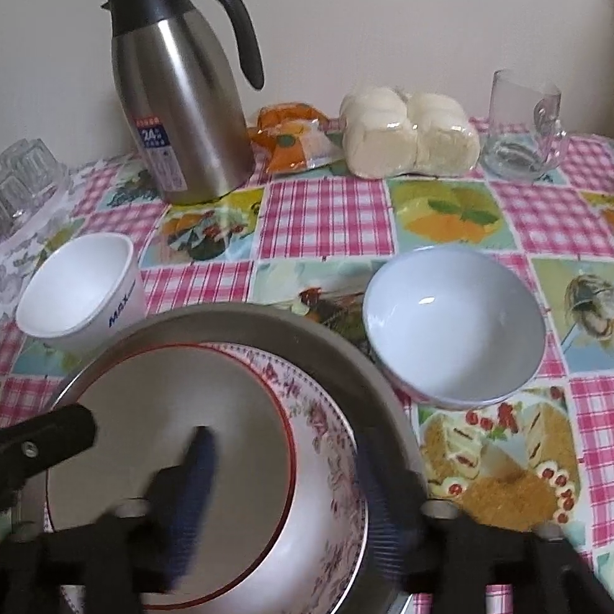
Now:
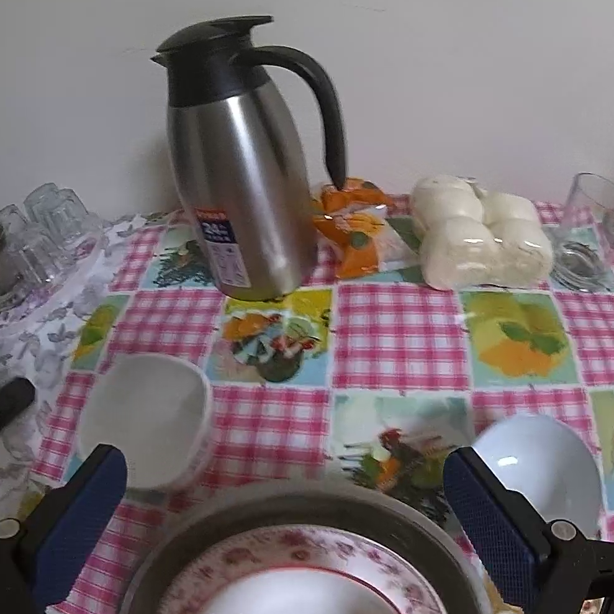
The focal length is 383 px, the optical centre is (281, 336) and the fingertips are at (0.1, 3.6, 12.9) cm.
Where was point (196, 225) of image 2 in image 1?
[137, 136]
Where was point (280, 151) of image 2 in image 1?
[207, 67]
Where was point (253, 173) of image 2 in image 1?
[183, 83]
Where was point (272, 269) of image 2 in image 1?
[205, 169]
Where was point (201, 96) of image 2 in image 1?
[136, 23]
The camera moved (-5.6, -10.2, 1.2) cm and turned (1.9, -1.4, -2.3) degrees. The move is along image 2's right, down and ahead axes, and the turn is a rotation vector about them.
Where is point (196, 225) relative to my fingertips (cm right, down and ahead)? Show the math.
Match in image 1: (137, 136)
Lens distortion: too large to triangulate
Depth by eye ~ 34.4 cm
Right of the camera ~ -8.0 cm
Down from the camera ~ -10.5 cm
From the fingertips = (right, down, depth) - fingertips = (-8.0, -10.5, 34.4) - (0.1, 3.6, 12.9) = (-8.1, -14.1, 21.5) cm
Between the fingers? no
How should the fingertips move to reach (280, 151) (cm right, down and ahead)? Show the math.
Match in image 1: (207, 67)
Lens distortion: too large to triangulate
Depth by eye ~ 29.8 cm
Right of the camera ~ -0.1 cm
Down from the camera ~ -15.7 cm
From the fingertips = (right, down, depth) - fingertips = (-0.1, -15.7, 29.8) - (0.1, 3.6, 12.9) = (-0.2, -19.3, 16.9) cm
Between the fingers? no
